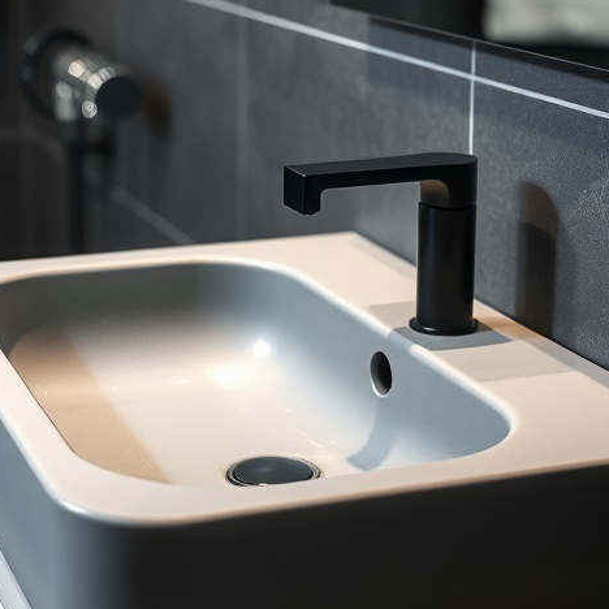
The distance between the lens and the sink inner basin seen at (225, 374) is 176.9 cm.
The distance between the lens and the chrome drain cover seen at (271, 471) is 160.0 cm.
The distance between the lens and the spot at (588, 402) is 151.2 cm.
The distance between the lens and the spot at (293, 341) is 175.8 cm.
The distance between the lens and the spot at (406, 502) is 139.8 cm.
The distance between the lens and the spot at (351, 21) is 189.4 cm.
